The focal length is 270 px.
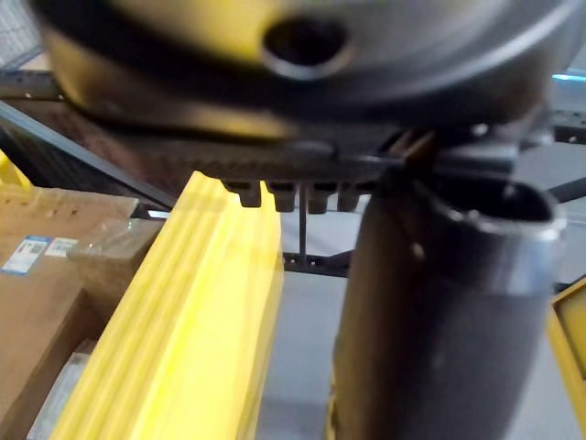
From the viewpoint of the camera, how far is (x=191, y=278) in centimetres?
18.6

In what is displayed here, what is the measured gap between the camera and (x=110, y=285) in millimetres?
329

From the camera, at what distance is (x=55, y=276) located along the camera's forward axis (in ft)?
1.21

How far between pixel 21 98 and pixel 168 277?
1.753ft

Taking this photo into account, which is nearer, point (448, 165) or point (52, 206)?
point (448, 165)

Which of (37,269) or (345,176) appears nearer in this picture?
(345,176)

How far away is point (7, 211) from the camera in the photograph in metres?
0.42

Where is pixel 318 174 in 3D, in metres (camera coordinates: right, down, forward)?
(0.003, -0.014, 0.065)

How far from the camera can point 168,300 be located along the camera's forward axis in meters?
0.18

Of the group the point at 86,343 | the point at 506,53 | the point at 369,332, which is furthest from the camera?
the point at 86,343

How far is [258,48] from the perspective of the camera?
0.04m

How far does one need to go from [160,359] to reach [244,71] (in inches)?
6.64

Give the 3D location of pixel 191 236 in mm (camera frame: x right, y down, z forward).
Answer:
(-83, 1, 198)

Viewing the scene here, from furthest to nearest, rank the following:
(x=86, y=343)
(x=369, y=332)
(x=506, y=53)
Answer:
(x=86, y=343) > (x=369, y=332) > (x=506, y=53)

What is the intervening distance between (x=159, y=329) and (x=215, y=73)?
169 mm

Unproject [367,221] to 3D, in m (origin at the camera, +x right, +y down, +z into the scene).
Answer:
(0.015, -0.003, 0.064)

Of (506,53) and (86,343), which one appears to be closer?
(506,53)

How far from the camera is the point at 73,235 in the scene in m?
0.40

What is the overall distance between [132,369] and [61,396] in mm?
273

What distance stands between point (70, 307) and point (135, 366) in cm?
27.8

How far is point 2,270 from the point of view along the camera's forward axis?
0.37m

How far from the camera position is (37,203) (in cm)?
43.1

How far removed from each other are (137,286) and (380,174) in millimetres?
186
